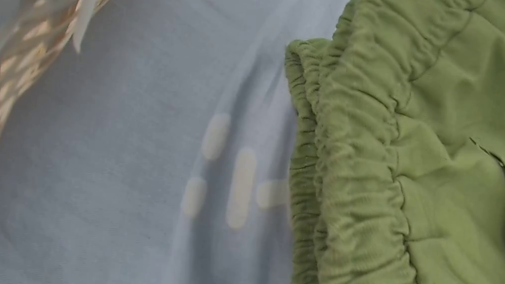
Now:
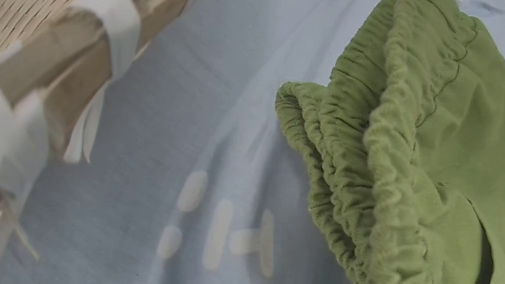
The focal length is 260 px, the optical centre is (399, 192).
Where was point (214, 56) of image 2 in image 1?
[223, 0]
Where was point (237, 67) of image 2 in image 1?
[250, 9]
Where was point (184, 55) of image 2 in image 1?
[191, 0]
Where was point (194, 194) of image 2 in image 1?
[213, 139]
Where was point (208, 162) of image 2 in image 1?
[226, 104]
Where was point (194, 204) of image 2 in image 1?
[218, 152]
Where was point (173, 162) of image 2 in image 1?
[186, 105]
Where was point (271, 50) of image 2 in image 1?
out of view
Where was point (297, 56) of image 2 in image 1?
out of view
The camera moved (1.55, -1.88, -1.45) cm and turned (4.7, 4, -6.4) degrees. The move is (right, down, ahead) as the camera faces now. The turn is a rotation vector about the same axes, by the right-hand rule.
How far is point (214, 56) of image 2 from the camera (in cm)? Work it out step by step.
Same point in image 1: (223, 0)
Lens distortion: too large to triangulate
Depth by eye ≈ 9.5 cm
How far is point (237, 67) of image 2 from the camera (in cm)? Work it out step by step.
Same point in image 1: (250, 9)
Lens distortion: too large to triangulate
Depth by eye ≈ 10.4 cm
